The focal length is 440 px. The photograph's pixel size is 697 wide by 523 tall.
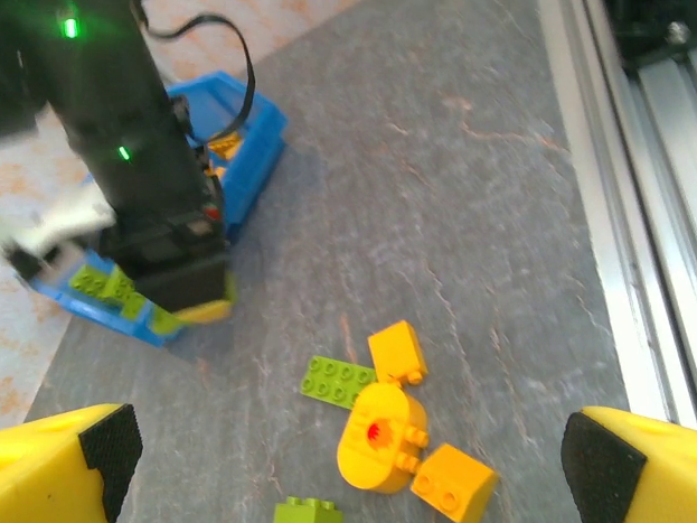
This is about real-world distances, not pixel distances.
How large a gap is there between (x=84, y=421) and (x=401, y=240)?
0.315m

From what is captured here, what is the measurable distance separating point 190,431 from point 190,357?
0.262 ft

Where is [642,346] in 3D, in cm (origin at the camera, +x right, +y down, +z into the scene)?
(16.3, 4.7, 24.2)

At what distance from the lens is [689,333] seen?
0.234m

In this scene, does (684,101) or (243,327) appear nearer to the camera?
(684,101)

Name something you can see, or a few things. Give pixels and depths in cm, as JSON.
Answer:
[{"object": "flat green plate", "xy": [337, 381], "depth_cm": 32.8}]

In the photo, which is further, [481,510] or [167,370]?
[167,370]

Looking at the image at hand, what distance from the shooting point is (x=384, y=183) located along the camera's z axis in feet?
1.392

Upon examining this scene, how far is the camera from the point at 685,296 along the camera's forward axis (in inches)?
9.59

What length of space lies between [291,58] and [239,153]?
0.904 ft

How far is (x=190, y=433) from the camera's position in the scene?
0.399 metres

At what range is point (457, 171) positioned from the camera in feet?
1.250

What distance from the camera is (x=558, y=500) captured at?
0.745ft

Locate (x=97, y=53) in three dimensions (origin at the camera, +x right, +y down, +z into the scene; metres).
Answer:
(-0.115, -0.095, 0.199)

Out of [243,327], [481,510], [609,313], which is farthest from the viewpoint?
[243,327]

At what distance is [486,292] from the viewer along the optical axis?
12.16 inches

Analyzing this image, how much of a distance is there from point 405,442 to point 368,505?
2.19 inches

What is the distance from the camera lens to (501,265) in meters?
0.312
